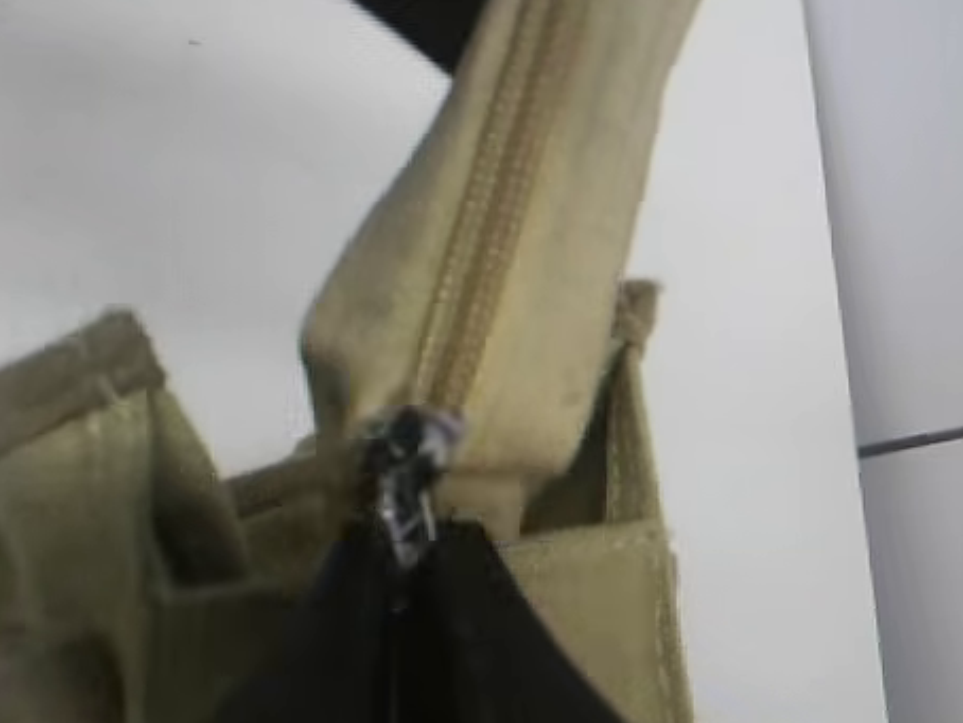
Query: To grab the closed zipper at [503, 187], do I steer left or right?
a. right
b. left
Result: a
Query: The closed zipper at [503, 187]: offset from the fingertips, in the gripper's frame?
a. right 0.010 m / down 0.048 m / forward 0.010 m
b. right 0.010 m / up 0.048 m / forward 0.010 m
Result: b
